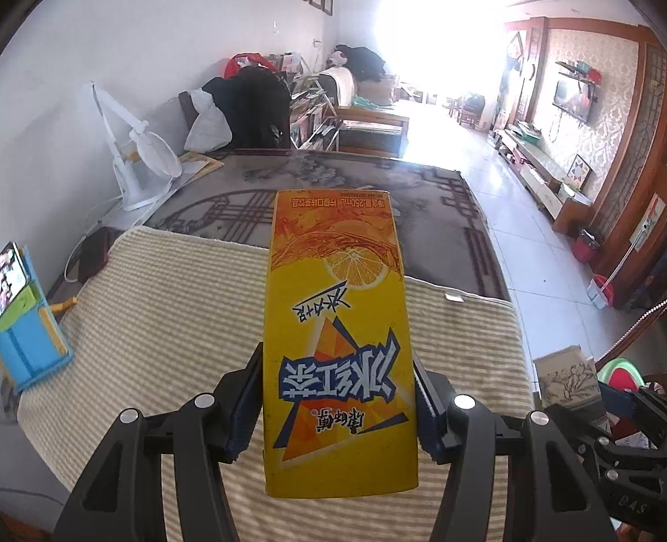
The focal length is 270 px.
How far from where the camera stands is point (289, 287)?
0.10m

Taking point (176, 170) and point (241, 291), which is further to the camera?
point (176, 170)

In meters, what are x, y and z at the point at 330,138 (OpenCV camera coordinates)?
(-0.021, -0.852, 1.602)

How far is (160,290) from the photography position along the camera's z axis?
354mm

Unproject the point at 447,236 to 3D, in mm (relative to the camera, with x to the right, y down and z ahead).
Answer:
(204, -63, 455)

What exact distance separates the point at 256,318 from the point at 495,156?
389.0 cm

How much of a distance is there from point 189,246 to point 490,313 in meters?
0.49

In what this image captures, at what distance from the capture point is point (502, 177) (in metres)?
2.48

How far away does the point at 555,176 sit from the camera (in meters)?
1.87

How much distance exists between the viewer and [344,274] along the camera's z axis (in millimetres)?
106

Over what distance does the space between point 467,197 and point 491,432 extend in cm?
61.7

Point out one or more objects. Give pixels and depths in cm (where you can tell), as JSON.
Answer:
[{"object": "phone", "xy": [2, 281]}, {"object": "yellow drink carton", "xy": [335, 338], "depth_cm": 9.5}, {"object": "white desk fan", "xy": [145, 158], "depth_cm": 46.8}, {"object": "striped beige towel", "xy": [158, 320], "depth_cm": 31.8}, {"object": "grey patterned cloth", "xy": [335, 179], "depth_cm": 58.2}, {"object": "blue stand", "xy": [27, 343]}]

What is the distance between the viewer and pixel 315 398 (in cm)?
8.5

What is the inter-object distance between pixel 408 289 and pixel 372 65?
339.7cm

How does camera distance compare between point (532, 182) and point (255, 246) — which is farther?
point (532, 182)

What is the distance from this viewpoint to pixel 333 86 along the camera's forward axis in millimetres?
1659

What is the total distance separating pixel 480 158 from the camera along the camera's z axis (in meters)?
2.82

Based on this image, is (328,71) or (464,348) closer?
(464,348)
